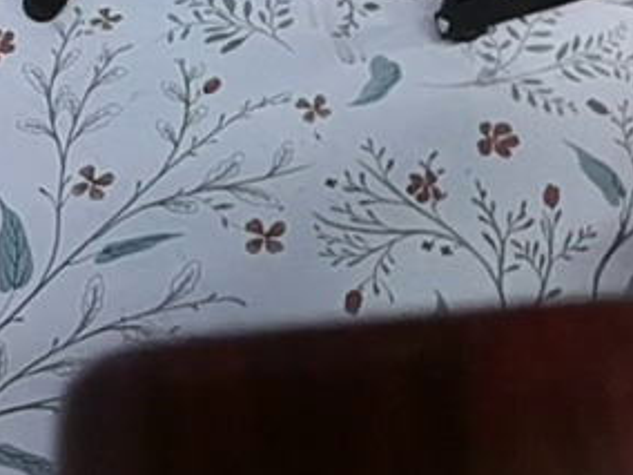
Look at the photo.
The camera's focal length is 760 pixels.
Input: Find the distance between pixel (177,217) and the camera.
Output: About 0.250 m
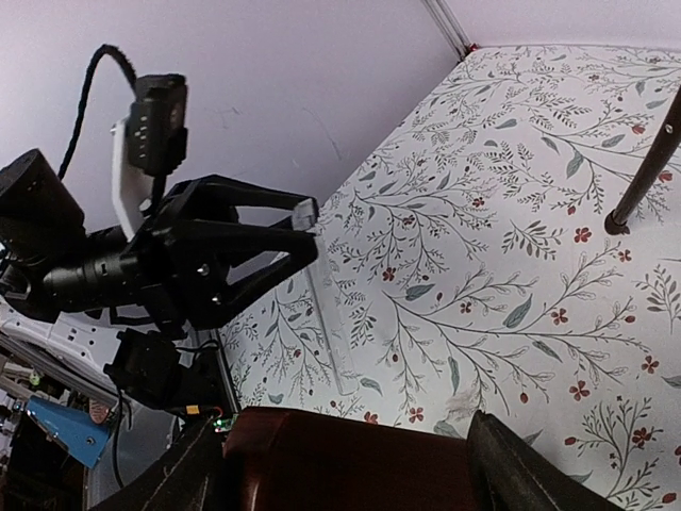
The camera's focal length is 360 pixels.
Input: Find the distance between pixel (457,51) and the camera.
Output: About 0.666 m
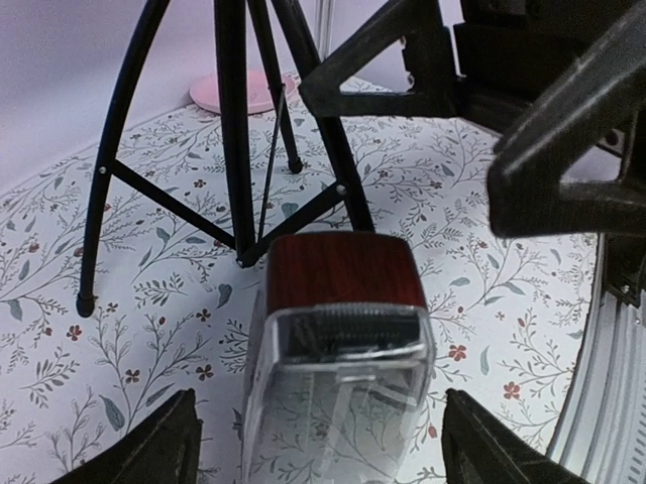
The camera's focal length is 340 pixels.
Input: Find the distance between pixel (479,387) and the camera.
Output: About 0.253 m
